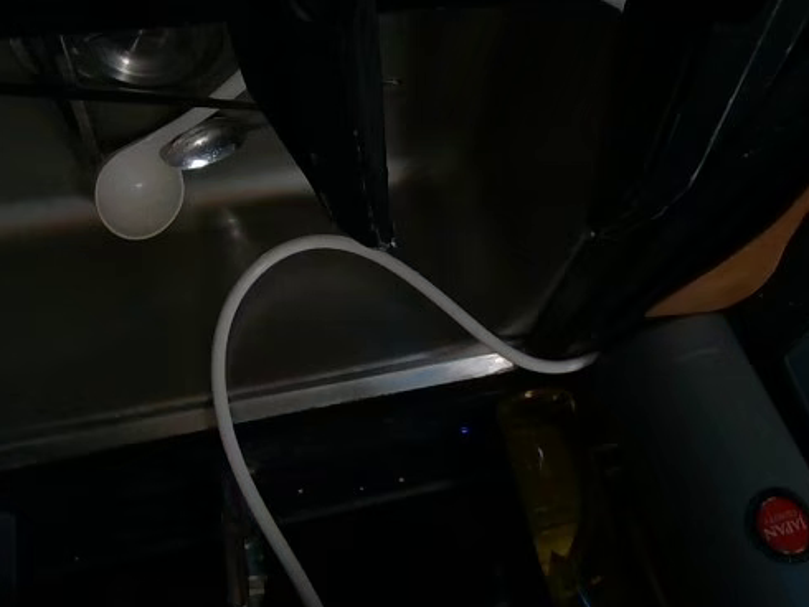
What's the minimum gripper opening that fits around the metal spoon at <213, 139> in metres? Format: JSON
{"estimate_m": 0.031}
The metal spoon at <213, 139> length in metres? Format: JSON
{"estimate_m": 0.074}
